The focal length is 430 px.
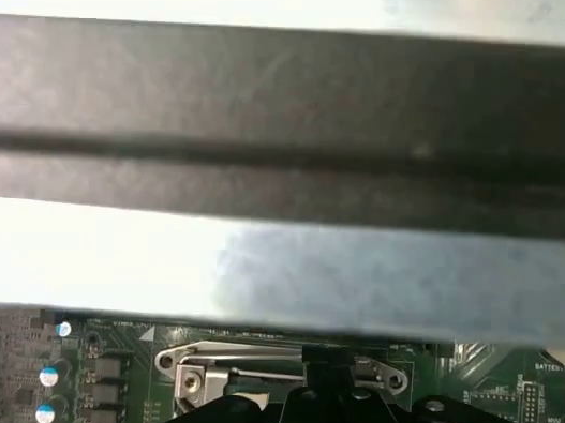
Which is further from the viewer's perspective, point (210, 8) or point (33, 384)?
point (210, 8)

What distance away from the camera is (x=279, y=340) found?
6.98 inches

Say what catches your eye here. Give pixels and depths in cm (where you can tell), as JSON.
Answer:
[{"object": "silver socket bracket", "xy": [280, 368], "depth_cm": 17.4}, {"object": "computer case", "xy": [303, 114]}]

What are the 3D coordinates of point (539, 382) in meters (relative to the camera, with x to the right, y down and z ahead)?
(0.106, 0.071, 0.170)

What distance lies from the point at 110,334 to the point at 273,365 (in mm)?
71

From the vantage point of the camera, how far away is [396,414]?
10.6 cm

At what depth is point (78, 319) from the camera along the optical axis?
182 mm

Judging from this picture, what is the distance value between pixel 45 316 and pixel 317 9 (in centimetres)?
18.8

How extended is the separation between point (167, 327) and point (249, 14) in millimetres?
152

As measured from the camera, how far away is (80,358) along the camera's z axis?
18.4cm

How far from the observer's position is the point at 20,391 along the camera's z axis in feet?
0.61

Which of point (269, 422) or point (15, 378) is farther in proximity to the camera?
point (15, 378)

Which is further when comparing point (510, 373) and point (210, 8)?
point (210, 8)

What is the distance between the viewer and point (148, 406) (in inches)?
7.14

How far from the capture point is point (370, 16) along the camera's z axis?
0.20m

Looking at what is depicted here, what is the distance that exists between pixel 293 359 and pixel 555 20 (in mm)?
200

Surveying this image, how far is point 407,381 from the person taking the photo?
174 millimetres

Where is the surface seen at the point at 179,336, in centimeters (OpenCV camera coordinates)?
(-4.3, 5.3, 18.1)
